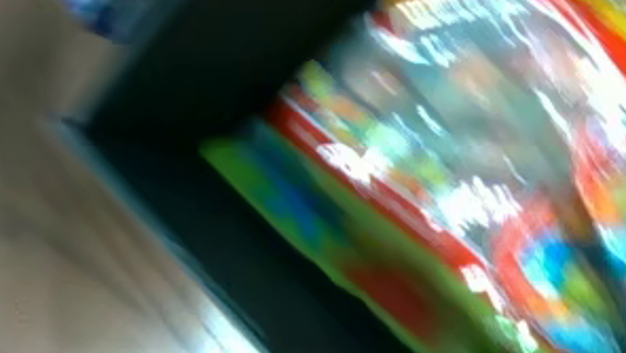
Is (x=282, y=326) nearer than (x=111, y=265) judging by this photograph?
Yes

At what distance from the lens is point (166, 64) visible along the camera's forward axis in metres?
0.186

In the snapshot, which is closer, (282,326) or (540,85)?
(282,326)

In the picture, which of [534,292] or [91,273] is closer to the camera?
[534,292]

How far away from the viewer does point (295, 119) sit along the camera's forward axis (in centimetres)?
21.6

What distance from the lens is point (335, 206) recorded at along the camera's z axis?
8.09 inches

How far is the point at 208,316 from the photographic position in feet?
0.821

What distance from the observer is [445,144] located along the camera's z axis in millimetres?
196

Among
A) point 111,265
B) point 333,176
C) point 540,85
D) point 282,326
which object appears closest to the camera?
point 282,326

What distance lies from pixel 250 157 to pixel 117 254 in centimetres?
8.3

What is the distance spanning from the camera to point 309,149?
21.2cm

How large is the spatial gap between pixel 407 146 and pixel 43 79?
0.167 meters

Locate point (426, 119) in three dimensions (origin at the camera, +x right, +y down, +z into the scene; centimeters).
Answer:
(3.3, -1.6, 19.9)

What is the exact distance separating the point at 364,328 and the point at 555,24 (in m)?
0.098

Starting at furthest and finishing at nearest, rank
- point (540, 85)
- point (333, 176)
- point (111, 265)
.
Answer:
point (111, 265) > point (333, 176) > point (540, 85)

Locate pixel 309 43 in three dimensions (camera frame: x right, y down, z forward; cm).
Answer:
(0.0, -4.0, 21.6)

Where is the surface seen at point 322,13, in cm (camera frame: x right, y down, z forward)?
(0.4, -4.7, 21.0)

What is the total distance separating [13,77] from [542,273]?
0.754ft

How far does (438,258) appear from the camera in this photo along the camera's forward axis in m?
0.190

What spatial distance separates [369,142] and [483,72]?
39mm

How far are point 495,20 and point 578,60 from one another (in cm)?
2.6

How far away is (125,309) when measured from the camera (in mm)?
266

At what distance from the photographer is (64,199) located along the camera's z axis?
285mm
